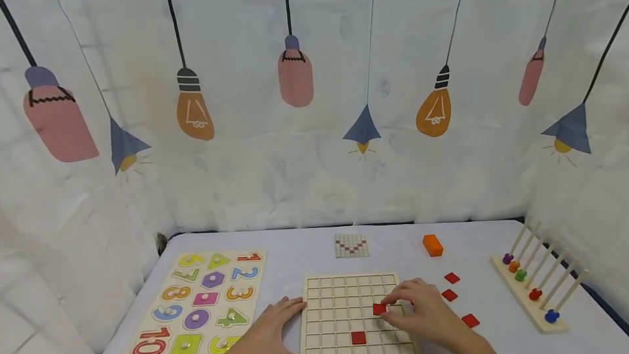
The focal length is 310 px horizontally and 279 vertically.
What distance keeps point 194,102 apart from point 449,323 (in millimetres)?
691

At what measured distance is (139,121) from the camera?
0.706 metres

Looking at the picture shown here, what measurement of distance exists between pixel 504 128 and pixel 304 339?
696 mm

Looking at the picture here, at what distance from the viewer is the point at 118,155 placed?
66.3 cm

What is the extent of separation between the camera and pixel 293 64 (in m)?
0.661

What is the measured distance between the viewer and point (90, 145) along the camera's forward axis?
1.697 feet

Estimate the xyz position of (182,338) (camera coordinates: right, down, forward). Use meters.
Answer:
(-0.254, 0.346, 0.589)

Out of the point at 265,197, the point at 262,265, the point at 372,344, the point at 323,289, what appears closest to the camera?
the point at 372,344

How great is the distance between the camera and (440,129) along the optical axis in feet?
2.392

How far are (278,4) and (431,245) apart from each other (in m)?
0.683

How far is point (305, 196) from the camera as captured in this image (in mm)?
851

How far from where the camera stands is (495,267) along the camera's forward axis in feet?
2.285

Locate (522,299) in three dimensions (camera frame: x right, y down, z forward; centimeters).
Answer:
(44.4, 29.1, 60.5)

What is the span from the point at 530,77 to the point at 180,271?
3.116 feet

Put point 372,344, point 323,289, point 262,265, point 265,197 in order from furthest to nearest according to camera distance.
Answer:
point 265,197 → point 262,265 → point 323,289 → point 372,344

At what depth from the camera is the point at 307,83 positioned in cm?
68.1

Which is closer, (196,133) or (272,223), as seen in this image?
(196,133)

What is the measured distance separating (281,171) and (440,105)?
423mm

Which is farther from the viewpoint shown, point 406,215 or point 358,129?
point 406,215

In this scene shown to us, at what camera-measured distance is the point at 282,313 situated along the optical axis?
580 mm

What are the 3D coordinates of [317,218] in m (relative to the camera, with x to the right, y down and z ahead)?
(0.010, 0.136, 0.884)

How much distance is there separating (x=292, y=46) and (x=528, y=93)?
54.6cm

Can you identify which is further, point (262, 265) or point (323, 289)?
point (262, 265)
